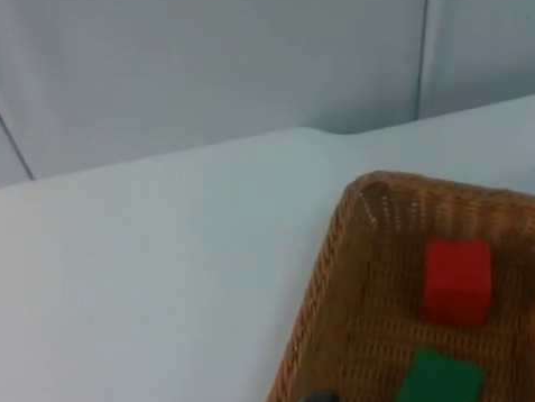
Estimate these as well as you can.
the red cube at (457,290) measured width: 4.8 cm
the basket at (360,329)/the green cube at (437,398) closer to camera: the green cube
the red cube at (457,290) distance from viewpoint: 50.9 cm
